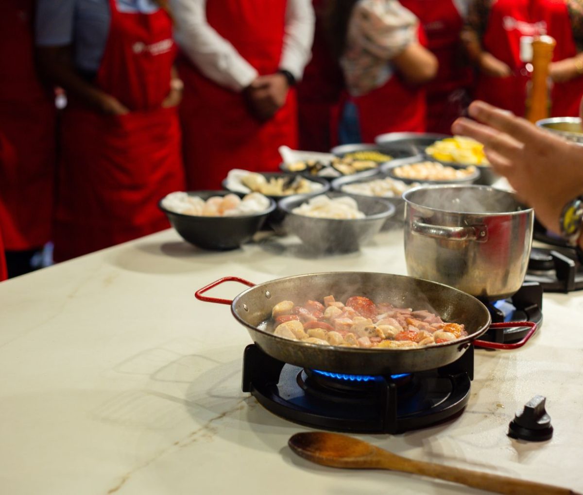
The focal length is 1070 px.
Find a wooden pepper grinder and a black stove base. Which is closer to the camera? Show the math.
Wooden pepper grinder: at (540, 79), depth ≈ 240.9 cm
Black stove base: at (358, 396), depth ≈ 134.9 cm
Comparison: 134.9 < 240.9
Closer: black stove base
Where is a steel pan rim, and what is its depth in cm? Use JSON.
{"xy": [364, 350], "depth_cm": 126.5}
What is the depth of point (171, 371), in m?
1.476
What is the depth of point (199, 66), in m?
3.273
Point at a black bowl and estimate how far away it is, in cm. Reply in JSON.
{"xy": [336, 227], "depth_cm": 197.6}
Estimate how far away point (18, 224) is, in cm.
308.9
